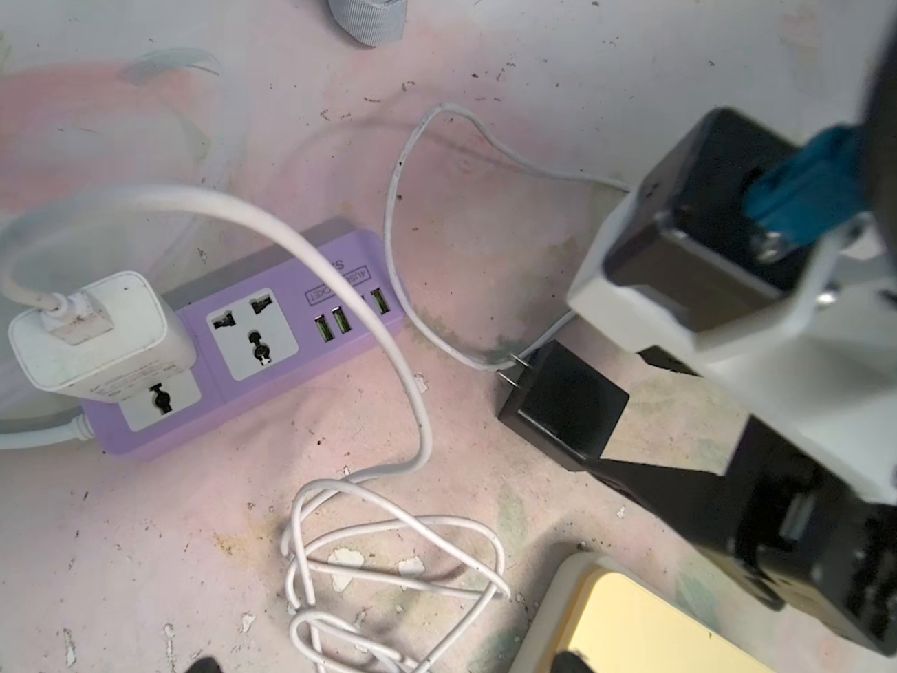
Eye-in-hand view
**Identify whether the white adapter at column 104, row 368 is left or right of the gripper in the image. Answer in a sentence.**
The white adapter at column 104, row 368 lies to the gripper's left.

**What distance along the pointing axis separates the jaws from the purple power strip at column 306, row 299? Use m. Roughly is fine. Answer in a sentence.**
The axial distance from the jaws to the purple power strip at column 306, row 299 is 0.16 m.

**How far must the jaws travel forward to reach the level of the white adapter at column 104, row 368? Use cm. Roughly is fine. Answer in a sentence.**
In the gripper's forward direction, the gap from the tips to the white adapter at column 104, row 368 measures 8 cm.

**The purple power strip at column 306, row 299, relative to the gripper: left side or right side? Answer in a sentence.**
Compared with the jaws, the purple power strip at column 306, row 299 is off to the left.

